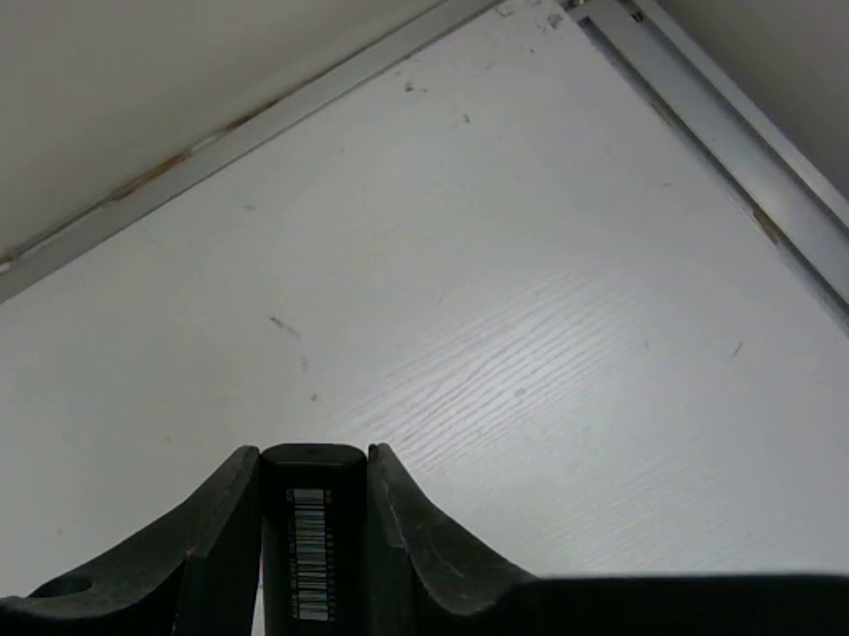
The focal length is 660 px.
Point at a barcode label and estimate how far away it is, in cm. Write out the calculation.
Location: (312, 546)
Edges: (307, 488), (314, 620)
Size in the image = √((314 - 307)² + (620 - 488)²) = 132 px
Physical size ≈ 3.0 cm
Depth = focal length · physical size / size in the image = 660 · 3.0 / 132 = 15.0 cm
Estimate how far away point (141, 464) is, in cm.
39.6
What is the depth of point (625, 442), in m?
0.349
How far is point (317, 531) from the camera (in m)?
0.144
